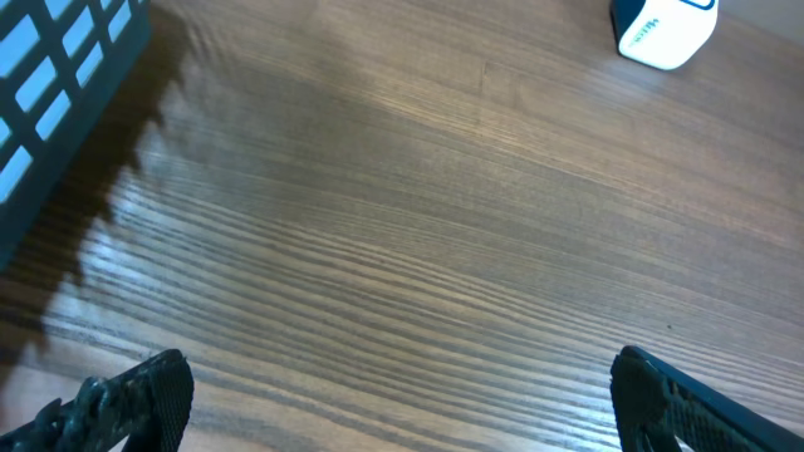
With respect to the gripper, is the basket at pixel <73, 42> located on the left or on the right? Left
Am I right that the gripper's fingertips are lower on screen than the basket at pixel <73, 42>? Yes
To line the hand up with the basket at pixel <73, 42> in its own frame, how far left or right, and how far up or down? Left by 0.159 m, up by 0.067 m
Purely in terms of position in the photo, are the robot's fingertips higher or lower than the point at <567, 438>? Higher
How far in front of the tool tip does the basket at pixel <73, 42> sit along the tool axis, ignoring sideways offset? 0.143 m
